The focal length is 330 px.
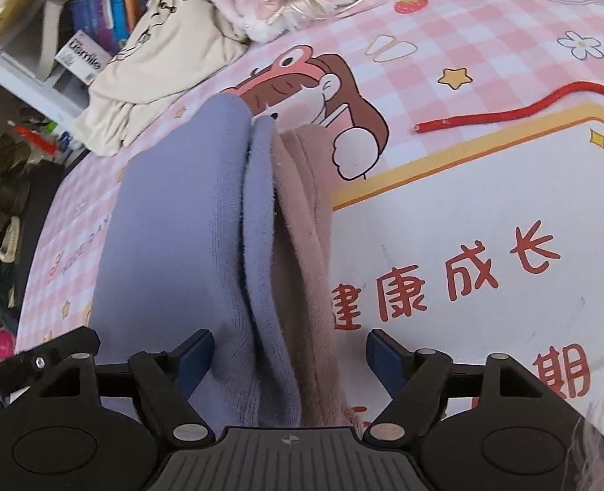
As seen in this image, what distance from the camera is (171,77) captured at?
1.317 feet

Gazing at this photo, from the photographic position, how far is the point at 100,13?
383 mm

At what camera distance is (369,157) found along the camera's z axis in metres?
0.212

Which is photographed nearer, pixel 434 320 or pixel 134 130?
pixel 434 320

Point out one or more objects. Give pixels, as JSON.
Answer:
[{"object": "red cord", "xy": [531, 109]}, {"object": "lavender garment", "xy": [177, 243]}]

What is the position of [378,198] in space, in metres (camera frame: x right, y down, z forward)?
(0.046, -0.028, 0.196)

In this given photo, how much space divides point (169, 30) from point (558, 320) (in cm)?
52.6

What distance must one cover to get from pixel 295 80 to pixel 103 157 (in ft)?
1.280

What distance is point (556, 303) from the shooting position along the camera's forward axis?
12.3cm

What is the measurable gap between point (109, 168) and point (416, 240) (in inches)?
18.41

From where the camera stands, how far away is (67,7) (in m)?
0.351

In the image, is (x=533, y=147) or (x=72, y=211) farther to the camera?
(x=72, y=211)

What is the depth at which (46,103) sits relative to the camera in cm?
43.3

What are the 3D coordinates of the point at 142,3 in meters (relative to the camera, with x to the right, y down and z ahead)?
(-0.248, -0.391, 0.385)

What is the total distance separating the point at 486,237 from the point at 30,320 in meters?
0.633

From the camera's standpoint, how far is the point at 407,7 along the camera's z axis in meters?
0.266

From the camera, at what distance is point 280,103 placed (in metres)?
0.287
